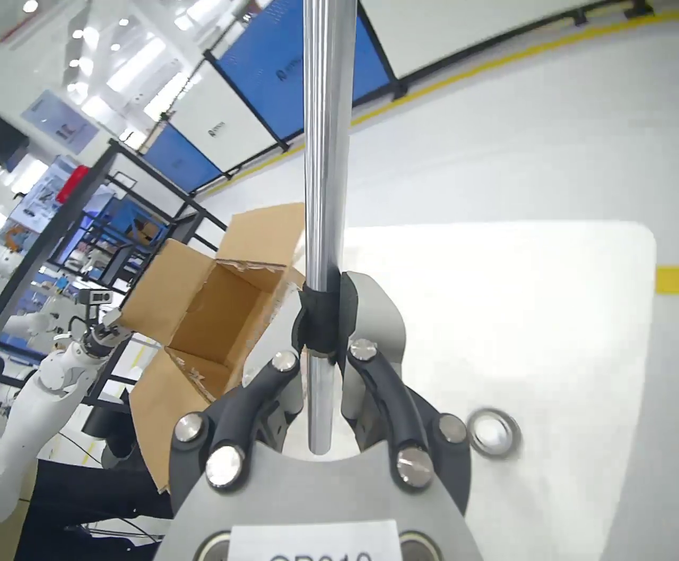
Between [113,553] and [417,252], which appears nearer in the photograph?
[417,252]

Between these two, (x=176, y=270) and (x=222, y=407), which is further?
(x=176, y=270)

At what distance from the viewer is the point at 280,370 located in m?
0.080

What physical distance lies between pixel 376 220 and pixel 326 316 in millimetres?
1472

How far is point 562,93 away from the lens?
1.145 metres

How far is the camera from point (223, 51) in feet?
7.189

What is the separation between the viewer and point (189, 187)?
4.231 metres

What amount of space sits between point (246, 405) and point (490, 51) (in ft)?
8.159

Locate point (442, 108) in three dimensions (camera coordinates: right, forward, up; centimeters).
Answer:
(78.1, 166.3, 120.0)

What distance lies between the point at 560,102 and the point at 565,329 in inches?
61.20

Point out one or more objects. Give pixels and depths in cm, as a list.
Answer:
- cardboard box [212, 303]: 63.4 cm
- white sticker [312, 542]: 5.0 cm
- shiny metal rod [324, 132]: 8.6 cm

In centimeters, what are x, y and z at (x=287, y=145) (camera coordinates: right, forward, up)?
(-48.4, 291.2, 158.4)

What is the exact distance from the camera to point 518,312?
12.72 inches

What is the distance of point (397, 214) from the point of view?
4.700 feet

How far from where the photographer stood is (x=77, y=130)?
301.9cm

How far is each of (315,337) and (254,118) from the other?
3.278 meters

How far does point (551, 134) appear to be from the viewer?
1.088m

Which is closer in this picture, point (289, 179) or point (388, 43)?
point (388, 43)
